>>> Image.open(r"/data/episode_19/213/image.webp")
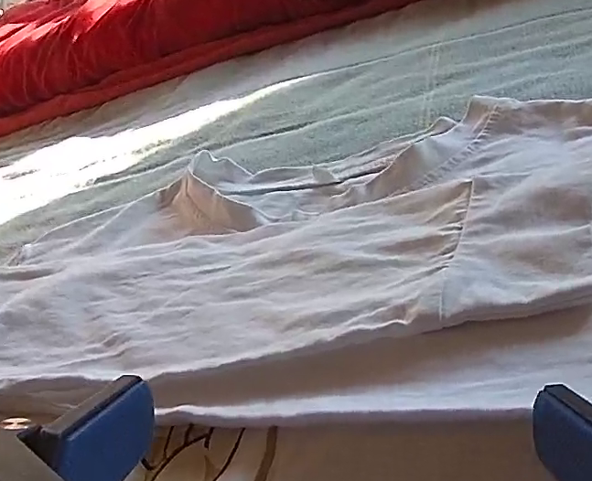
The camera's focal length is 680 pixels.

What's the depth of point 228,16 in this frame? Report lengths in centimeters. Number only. 74.0
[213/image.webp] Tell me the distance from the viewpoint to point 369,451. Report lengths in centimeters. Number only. 19.0
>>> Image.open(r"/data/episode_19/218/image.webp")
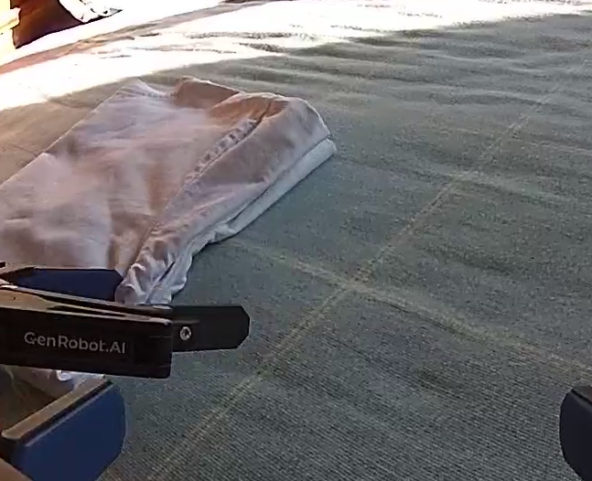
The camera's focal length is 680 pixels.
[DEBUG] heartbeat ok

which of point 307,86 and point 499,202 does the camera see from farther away point 307,86
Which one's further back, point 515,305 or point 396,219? point 396,219
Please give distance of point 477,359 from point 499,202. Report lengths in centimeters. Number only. 11.0
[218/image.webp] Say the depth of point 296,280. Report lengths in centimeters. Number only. 34.4
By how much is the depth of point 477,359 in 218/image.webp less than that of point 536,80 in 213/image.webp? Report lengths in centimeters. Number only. 10.9
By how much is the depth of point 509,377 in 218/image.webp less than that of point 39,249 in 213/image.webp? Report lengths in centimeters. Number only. 18.6
